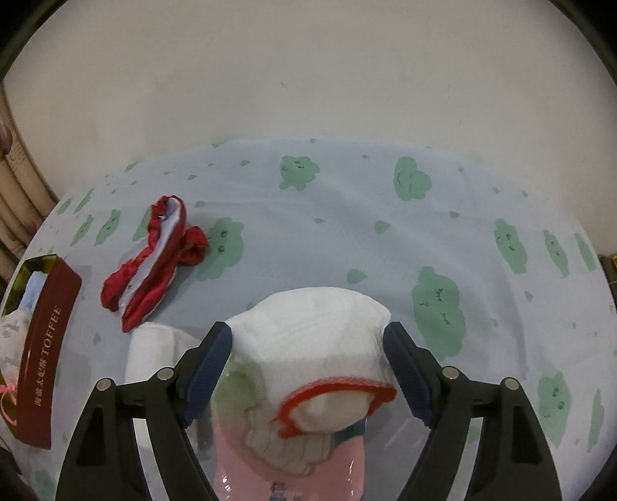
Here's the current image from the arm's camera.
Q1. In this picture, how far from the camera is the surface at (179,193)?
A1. about 10.2in

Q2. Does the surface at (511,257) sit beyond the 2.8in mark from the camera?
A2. yes

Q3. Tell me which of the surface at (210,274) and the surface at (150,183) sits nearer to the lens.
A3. the surface at (210,274)

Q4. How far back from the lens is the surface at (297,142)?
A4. about 11.3in

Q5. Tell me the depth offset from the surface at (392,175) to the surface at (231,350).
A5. about -4.8in

